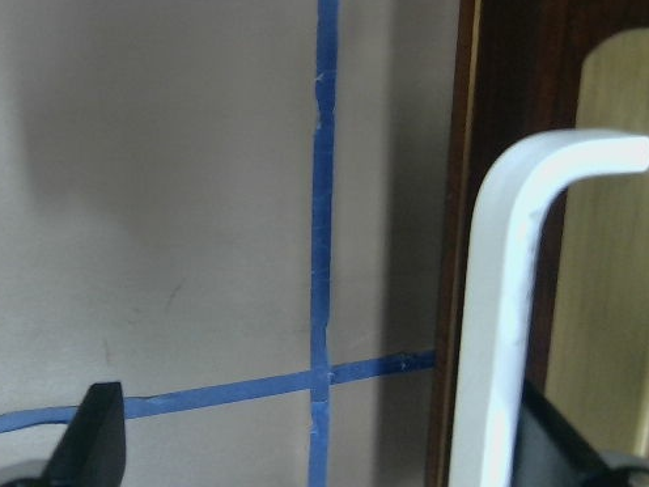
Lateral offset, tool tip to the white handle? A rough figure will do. Roughly 6cm to the right.
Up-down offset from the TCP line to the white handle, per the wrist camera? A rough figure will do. Offset is 6cm up.
